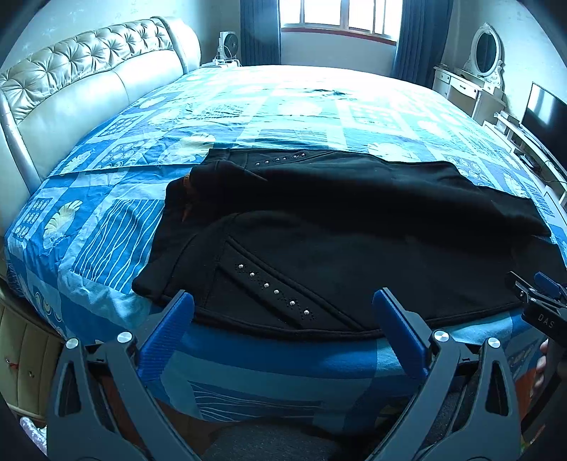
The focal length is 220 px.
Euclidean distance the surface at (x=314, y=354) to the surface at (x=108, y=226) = 336 millimeters
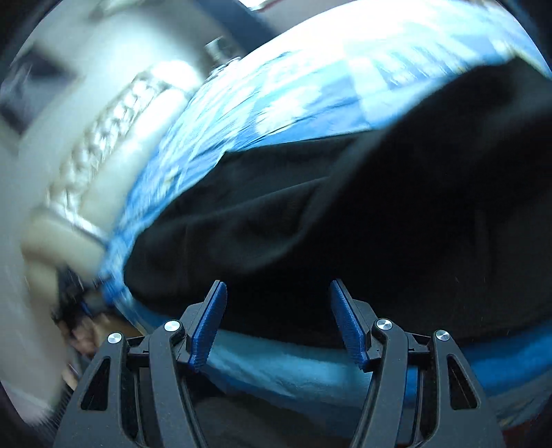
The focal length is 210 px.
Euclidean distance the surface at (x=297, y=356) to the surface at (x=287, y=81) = 452 millimeters
